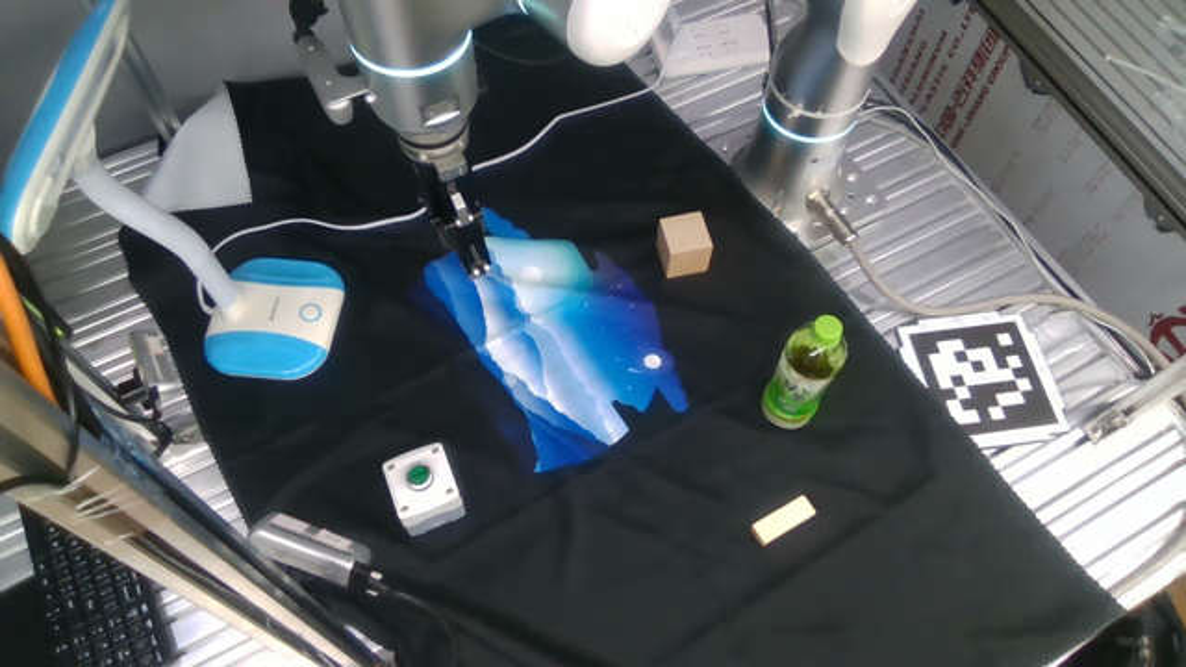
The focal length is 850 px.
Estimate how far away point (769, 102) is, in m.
1.090
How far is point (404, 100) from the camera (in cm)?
72.0
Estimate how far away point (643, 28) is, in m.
0.663
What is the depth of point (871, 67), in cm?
100.3
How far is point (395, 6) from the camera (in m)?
0.633
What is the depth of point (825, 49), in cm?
96.6
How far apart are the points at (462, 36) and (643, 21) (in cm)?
15.2
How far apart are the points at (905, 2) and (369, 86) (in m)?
0.581
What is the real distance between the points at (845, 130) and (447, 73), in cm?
58.6
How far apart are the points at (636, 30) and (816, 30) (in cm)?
38.6
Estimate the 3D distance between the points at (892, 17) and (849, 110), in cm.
14.1
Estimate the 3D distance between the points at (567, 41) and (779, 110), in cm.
49.7
